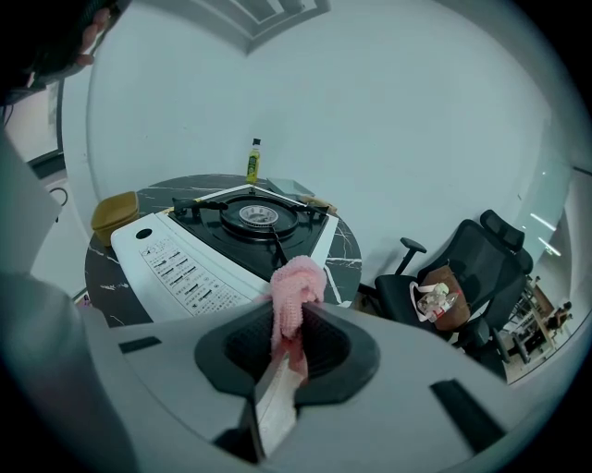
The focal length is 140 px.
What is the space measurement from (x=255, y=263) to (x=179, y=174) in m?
0.96

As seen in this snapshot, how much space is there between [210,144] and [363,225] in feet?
3.98

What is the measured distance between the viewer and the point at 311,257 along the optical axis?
0.584ft

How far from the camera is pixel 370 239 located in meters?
0.92

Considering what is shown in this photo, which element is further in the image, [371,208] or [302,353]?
[371,208]

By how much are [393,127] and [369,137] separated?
155mm

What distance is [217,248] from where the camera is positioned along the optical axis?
14.8 cm

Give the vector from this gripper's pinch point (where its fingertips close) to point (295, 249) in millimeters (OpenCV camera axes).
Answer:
(9, -30, 77)

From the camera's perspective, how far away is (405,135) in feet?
1.87

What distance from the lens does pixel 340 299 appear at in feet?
0.75

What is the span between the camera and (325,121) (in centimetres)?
69.5

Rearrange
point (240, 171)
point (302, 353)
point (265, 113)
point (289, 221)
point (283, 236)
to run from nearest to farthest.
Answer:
point (302, 353), point (283, 236), point (289, 221), point (265, 113), point (240, 171)

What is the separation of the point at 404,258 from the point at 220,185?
1104 millimetres

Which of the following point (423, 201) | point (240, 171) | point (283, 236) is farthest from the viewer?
point (240, 171)

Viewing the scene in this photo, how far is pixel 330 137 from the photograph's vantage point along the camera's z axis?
0.73 meters

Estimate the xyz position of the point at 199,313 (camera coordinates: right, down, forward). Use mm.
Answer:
(-72, 62, 86)

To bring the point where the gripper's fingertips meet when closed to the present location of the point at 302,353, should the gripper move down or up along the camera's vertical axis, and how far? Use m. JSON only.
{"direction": "down", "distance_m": 0.044}

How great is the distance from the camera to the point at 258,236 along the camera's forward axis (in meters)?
0.18

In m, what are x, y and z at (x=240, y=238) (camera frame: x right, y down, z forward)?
(-0.069, 0.008, 0.176)

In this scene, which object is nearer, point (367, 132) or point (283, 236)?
point (283, 236)

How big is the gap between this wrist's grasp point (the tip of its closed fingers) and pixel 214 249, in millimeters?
97

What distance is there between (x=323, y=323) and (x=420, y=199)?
1024 mm

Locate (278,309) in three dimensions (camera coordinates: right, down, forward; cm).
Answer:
(-1.1, 5.7, 9.4)

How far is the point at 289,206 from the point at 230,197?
4.81 inches

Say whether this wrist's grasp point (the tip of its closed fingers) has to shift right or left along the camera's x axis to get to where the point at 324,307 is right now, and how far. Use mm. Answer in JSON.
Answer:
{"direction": "right", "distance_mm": 28}

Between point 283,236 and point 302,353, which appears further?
point 283,236

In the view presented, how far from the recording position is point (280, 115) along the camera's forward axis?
758 mm
